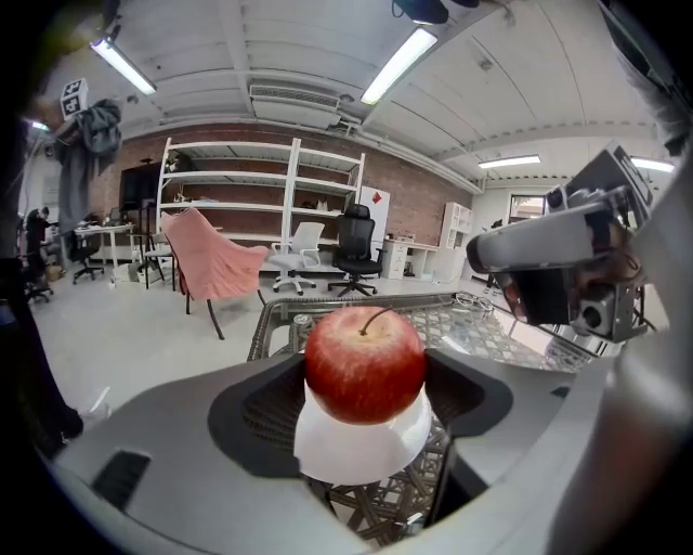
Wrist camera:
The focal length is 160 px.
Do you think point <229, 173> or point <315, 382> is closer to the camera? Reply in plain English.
Closer: point <315, 382>
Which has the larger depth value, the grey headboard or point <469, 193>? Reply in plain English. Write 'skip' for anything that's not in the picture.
skip
